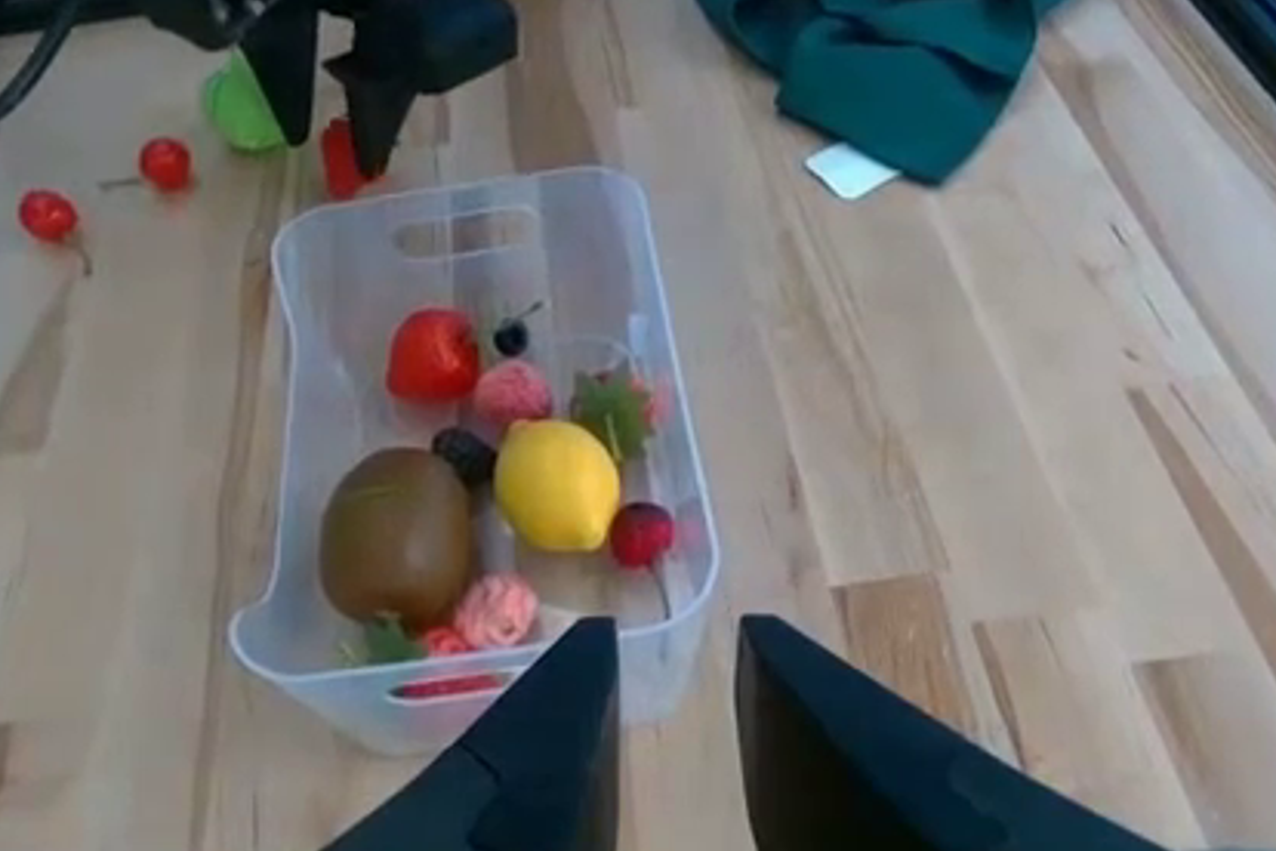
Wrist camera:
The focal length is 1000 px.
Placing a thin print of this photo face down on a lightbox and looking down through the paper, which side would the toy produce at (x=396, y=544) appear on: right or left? Right.
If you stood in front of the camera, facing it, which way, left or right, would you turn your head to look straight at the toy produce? Right.
